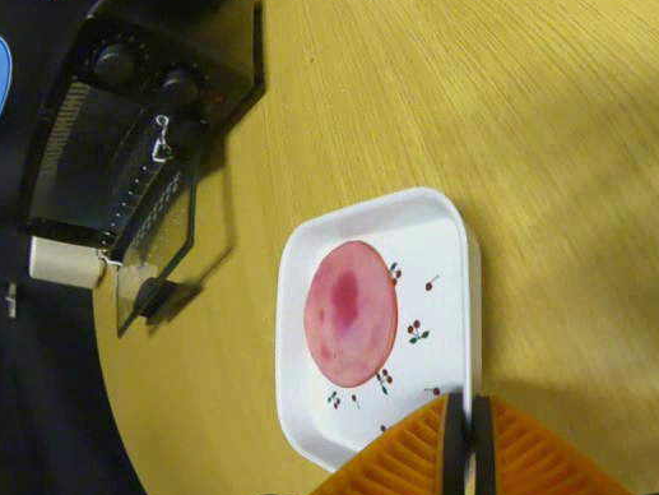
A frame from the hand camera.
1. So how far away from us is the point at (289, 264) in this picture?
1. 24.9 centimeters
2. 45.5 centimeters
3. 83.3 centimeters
1.
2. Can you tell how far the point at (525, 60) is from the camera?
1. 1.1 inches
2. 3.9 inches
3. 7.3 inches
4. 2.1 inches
3.
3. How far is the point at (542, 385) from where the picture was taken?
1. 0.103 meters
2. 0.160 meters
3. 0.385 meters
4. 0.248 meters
2.
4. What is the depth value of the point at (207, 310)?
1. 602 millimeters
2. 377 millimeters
2.
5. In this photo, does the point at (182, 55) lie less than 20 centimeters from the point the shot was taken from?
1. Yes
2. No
2.
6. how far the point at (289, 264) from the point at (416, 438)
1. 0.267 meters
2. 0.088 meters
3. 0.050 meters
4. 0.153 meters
4.
